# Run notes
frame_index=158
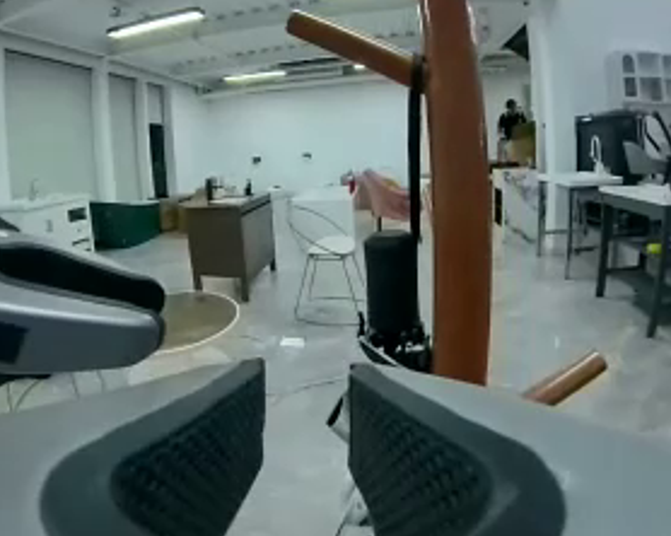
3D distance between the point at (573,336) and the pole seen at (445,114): 226 centimetres
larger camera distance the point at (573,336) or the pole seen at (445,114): the point at (573,336)
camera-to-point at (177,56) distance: 411 centimetres
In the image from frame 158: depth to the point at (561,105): 310 centimetres
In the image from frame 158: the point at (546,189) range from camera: 342 centimetres
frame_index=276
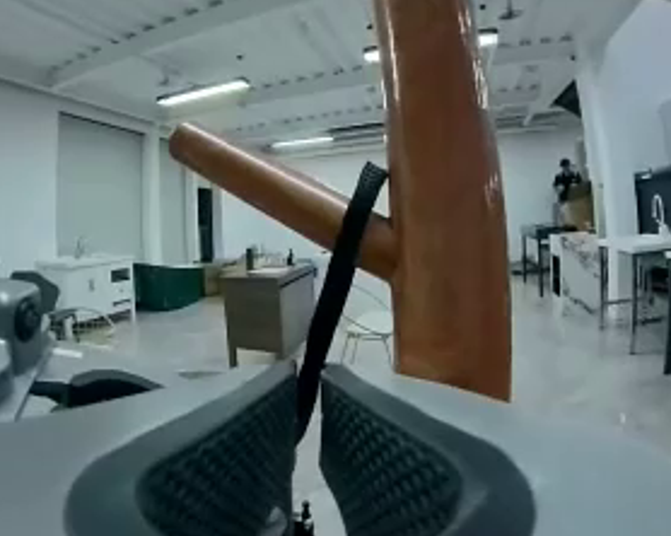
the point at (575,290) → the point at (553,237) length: 58 centimetres
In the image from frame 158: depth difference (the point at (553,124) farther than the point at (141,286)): 297 centimetres
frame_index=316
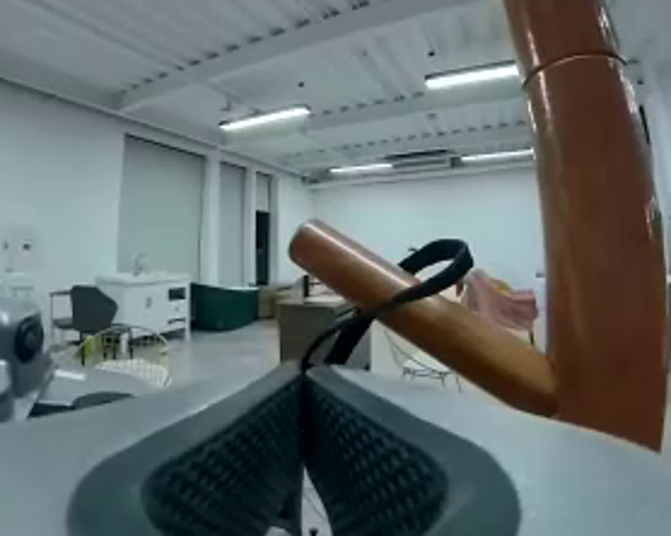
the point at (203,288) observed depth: 451 centimetres
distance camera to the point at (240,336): 454 centimetres
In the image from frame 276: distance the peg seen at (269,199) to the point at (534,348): 323 centimetres
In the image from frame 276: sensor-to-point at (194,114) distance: 433 centimetres
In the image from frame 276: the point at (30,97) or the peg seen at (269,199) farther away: the point at (30,97)
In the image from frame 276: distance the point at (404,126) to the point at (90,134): 500 centimetres
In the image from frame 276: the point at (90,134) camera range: 373 centimetres
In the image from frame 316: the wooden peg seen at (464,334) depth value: 12 centimetres
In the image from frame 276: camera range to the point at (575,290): 338 centimetres
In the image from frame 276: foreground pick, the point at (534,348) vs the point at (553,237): the point at (534,348)
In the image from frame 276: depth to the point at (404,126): 9 centimetres
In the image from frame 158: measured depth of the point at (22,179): 315 centimetres
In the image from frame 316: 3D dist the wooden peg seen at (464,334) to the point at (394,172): 548 centimetres
